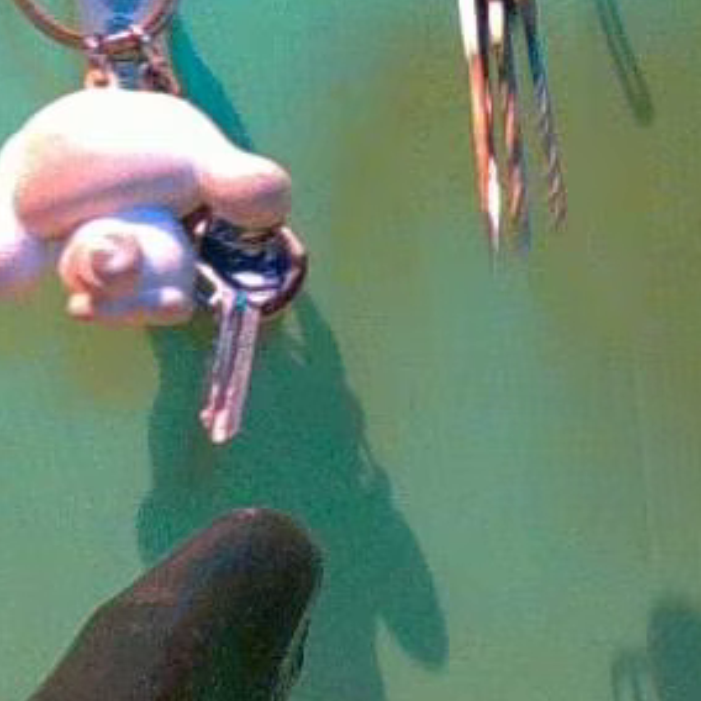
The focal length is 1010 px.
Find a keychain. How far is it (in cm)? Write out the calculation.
Pixel: (119, 191)
Edge pixels: (6, 143), (287, 186)
Span in pixels = √((287 − 6)² + (186 − 143)²) = 284 px
Actual span ≈ 3.8 cm
Distance = focal length × actual span / span in pixels = 1010 × 3.8 / 284 = 13.5 cm
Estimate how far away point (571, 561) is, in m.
0.234
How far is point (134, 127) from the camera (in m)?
0.135
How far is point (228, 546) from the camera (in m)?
0.093
